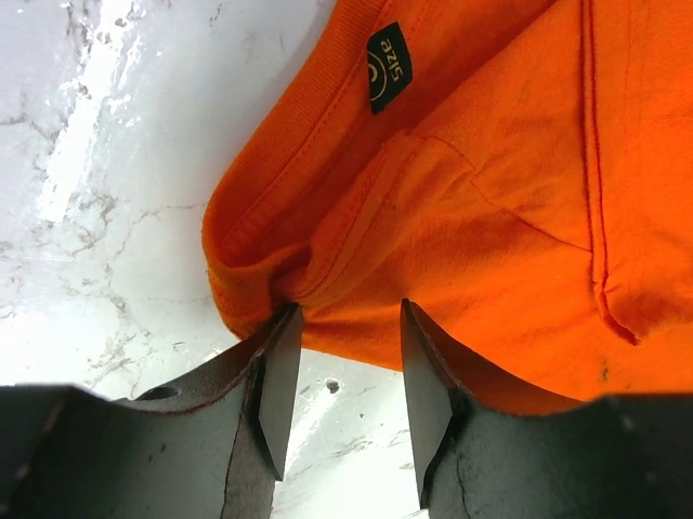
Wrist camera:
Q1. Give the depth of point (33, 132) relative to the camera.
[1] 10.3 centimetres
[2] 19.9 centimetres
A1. 1

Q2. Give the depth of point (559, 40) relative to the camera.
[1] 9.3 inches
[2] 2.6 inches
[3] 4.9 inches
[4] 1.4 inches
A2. 3

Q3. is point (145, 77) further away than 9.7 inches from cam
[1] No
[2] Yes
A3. 1

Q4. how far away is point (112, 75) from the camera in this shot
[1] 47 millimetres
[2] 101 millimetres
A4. 2

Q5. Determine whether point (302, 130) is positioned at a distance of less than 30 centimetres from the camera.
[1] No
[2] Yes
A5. 2

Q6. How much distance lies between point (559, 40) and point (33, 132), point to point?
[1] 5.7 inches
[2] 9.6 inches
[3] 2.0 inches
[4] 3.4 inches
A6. 1

